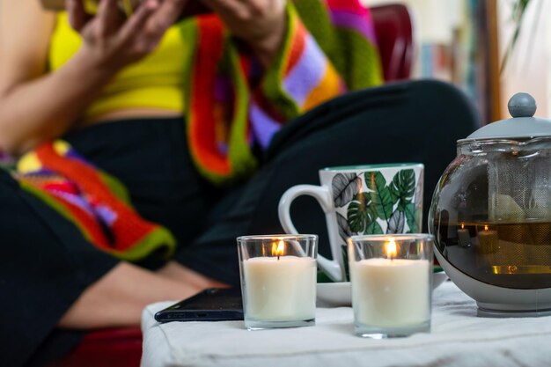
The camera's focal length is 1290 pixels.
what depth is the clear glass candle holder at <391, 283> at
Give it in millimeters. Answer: 920 mm from the camera.
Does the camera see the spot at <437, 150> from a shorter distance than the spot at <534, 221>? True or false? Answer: false
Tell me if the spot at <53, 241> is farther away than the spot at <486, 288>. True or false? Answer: true
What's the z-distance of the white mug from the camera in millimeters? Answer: 1085 mm from the camera.
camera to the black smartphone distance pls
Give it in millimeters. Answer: Around 1041 mm.
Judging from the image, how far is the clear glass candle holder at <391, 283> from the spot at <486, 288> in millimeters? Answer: roughly 103 mm
